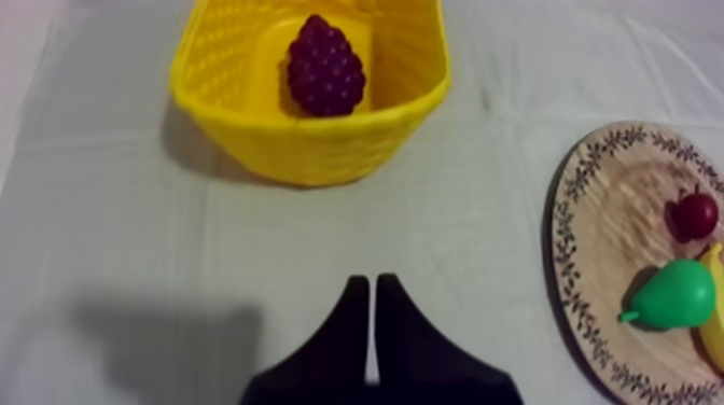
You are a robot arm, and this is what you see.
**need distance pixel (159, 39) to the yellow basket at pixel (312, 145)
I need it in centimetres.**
29.1cm

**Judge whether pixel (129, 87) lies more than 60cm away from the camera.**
No

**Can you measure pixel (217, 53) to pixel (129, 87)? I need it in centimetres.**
13.8cm

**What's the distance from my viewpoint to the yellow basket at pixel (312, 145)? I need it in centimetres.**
26.3cm

